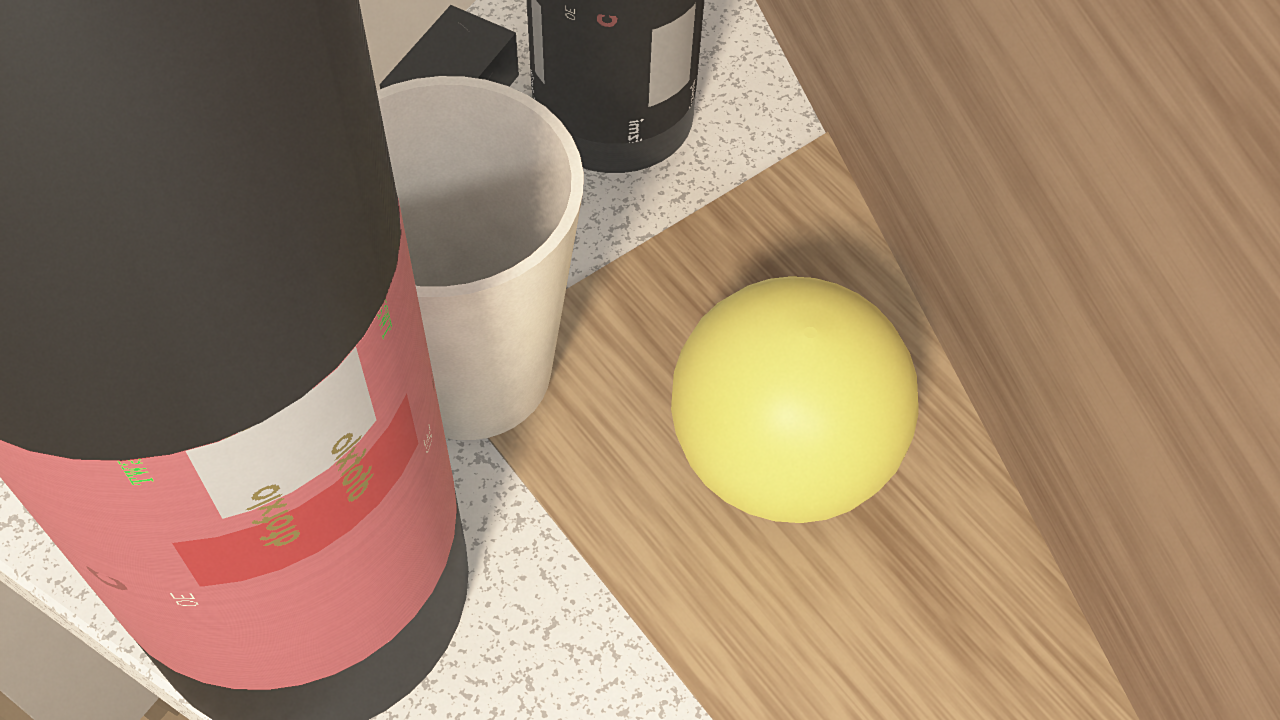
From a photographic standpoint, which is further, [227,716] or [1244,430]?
[227,716]

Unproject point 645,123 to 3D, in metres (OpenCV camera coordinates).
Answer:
(0.002, -0.076, 0.435)

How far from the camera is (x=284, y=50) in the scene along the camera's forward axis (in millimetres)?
174

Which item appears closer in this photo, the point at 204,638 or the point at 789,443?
the point at 204,638

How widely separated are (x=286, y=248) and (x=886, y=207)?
0.884 feet

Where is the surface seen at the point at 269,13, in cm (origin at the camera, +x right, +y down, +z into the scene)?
(-4.6, -4.3, 16.8)

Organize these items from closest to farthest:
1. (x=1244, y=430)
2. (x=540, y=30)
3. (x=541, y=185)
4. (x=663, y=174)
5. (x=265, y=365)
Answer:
(x=265, y=365) → (x=1244, y=430) → (x=541, y=185) → (x=540, y=30) → (x=663, y=174)

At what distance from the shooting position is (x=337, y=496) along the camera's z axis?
257 mm

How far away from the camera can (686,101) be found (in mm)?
443

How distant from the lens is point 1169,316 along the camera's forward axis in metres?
0.296

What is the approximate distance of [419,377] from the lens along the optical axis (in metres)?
0.272

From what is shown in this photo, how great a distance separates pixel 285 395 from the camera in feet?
0.729

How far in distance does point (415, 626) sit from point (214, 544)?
0.299 ft

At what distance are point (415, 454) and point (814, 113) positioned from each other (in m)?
0.241

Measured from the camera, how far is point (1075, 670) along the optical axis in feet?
1.193

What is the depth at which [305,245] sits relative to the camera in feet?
0.660

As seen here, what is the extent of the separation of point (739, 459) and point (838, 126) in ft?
0.515

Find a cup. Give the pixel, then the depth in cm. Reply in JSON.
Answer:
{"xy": [477, 225], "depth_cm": 39.0}
